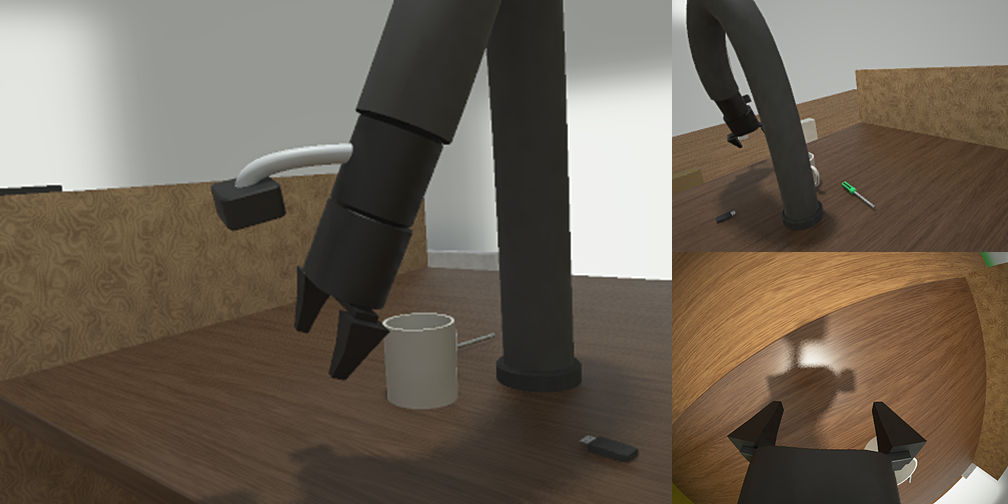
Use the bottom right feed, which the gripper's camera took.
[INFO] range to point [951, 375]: 282 millimeters
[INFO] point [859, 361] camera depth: 223 millimeters
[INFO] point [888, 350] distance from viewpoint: 231 millimeters
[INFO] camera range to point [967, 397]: 325 millimeters
